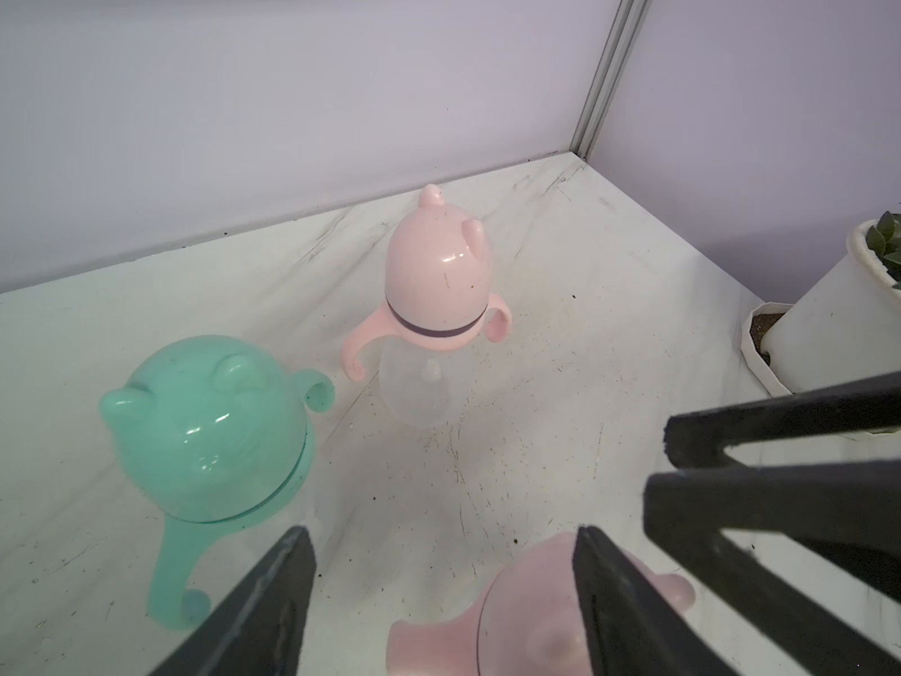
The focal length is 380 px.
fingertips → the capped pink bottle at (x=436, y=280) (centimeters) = 14
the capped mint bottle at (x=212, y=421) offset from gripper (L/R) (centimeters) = 9 to the left
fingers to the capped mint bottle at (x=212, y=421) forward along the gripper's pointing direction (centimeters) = 5
